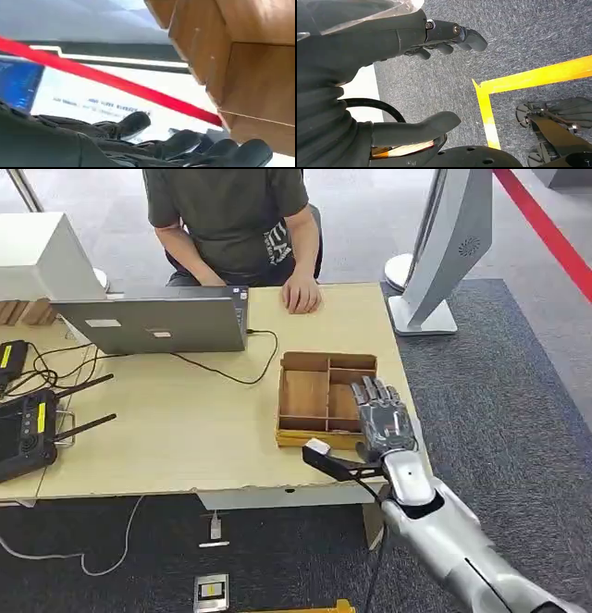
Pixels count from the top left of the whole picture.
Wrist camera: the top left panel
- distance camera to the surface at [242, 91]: 0.229 metres
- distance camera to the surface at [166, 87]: 3.624 metres
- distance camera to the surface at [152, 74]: 3.794 metres
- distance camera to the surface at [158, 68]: 3.746 metres
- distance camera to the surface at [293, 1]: 0.179 metres
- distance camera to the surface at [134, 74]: 3.975 metres
